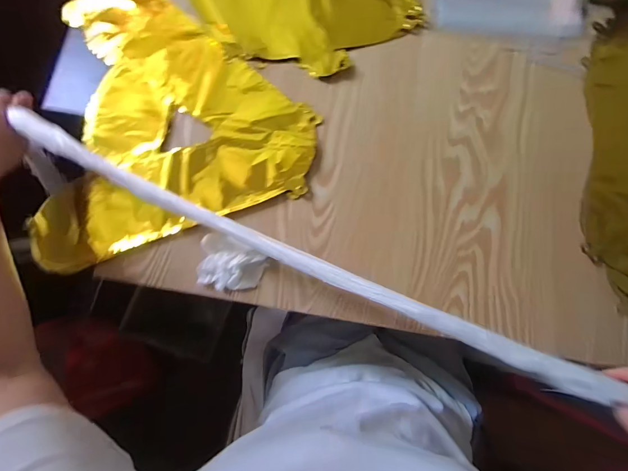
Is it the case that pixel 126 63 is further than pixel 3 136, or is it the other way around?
pixel 126 63

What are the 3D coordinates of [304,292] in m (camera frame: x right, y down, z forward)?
(-0.011, 0.070, 0.401)

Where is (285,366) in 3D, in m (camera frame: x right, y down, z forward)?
(-0.046, 0.215, 0.537)

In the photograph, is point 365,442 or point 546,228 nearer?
point 365,442

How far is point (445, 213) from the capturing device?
1.384ft

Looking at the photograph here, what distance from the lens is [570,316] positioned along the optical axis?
1.319 ft

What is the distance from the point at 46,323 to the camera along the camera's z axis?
2.284ft

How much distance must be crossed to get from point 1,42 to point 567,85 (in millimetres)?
1170

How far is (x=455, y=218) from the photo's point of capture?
0.421 meters

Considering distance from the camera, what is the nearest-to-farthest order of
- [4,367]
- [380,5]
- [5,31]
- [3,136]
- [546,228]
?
1. [4,367]
2. [3,136]
3. [546,228]
4. [380,5]
5. [5,31]

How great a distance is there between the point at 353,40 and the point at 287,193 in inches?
9.53

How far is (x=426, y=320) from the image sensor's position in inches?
13.16

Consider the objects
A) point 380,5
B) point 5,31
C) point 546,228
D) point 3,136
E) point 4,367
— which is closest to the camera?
point 4,367

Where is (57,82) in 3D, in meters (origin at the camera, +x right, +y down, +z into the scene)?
(-0.364, -0.217, 0.484)

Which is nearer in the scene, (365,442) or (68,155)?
(365,442)

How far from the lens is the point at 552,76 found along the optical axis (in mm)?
465

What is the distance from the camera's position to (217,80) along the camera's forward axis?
454 millimetres

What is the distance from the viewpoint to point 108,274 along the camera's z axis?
0.405 metres

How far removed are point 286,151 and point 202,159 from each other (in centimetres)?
10.9

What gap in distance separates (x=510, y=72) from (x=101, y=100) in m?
0.558

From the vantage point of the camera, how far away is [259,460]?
10.91 inches

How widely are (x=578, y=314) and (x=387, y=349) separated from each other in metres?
0.269

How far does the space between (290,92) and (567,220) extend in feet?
1.324
